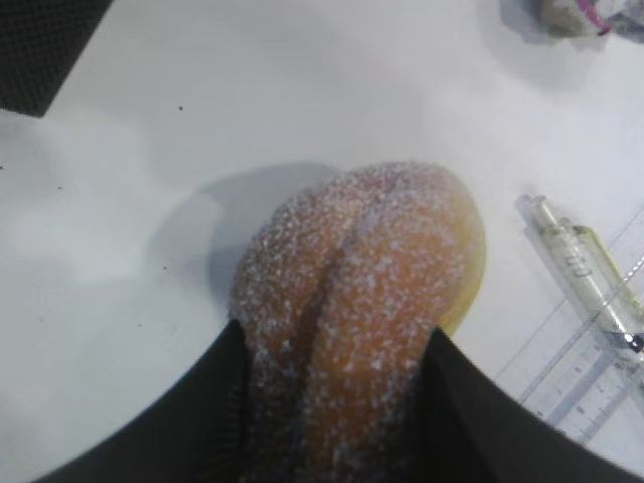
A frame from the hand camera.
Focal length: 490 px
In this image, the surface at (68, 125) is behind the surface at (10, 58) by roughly 0.03 m.
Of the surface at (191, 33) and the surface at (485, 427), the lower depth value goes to the surface at (485, 427).
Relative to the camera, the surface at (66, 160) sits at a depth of 0.16 m.
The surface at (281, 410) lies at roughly 0.10 m from the camera.
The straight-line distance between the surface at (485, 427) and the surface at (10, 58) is 0.14 m.
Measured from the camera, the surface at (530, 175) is 0.17 m away.
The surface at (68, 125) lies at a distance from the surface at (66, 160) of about 0.01 m.
